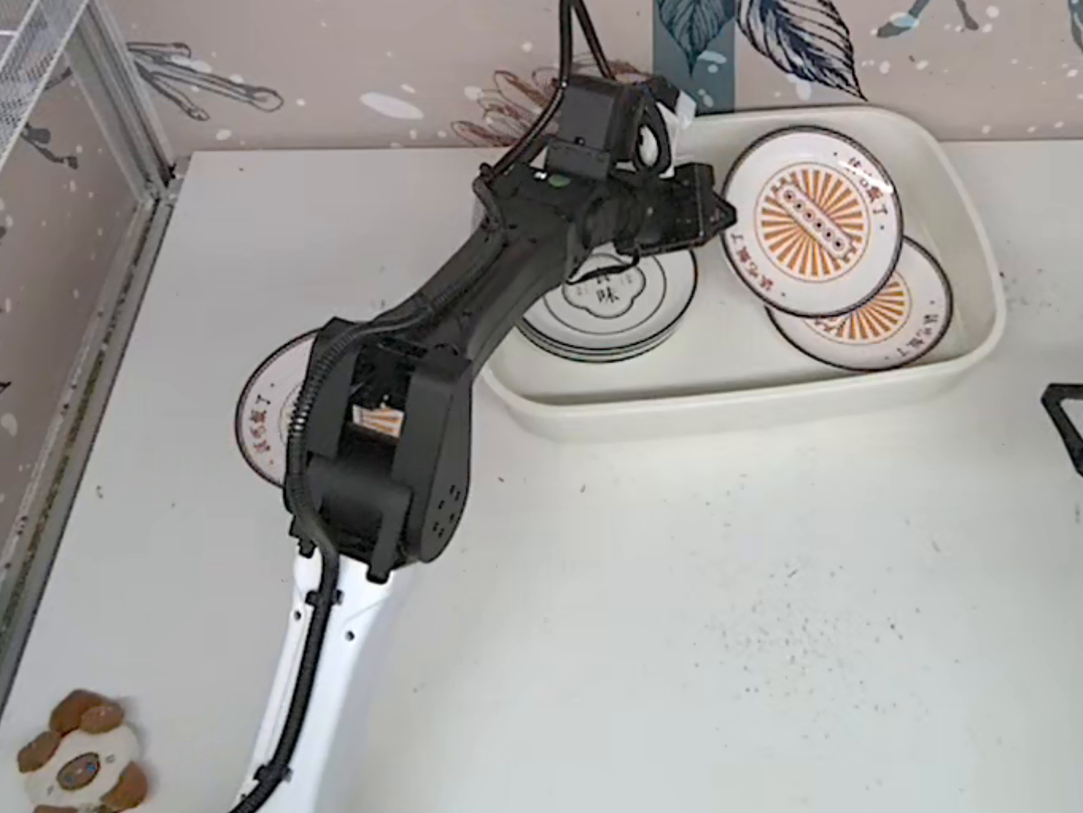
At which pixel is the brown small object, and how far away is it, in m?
(86, 766), 0.816 m
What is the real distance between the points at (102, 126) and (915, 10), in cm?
84.0
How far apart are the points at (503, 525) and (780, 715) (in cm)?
27.1
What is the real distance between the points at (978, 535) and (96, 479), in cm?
75.8
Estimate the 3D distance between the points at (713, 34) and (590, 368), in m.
0.369
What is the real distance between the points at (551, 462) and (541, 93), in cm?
42.1
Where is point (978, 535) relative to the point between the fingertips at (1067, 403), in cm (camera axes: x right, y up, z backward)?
-1.0, -13.2, -17.7
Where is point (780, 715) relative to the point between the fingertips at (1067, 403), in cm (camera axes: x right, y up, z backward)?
-18.6, -24.5, -8.2
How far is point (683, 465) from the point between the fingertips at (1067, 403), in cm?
34.0
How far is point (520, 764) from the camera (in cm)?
84.4
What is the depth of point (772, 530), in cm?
96.1
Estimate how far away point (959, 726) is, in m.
0.867
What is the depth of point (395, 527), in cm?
64.8
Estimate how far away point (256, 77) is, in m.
1.205
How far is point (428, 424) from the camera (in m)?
0.640
